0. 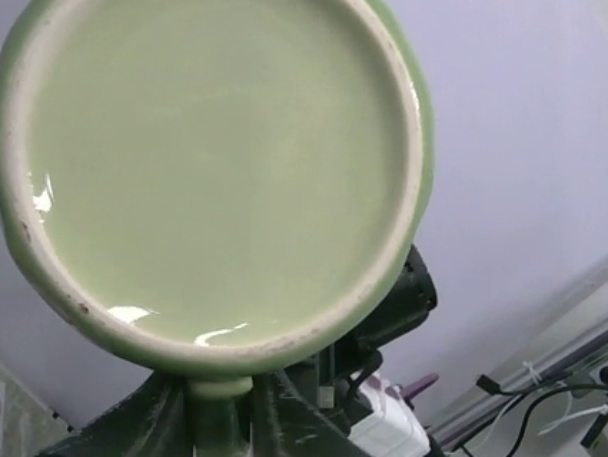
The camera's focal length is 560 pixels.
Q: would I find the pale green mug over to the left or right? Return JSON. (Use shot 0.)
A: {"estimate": "left"}
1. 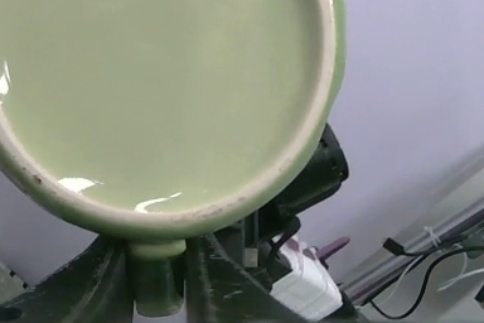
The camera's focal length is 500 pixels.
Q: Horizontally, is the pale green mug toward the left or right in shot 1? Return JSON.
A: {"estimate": "left"}
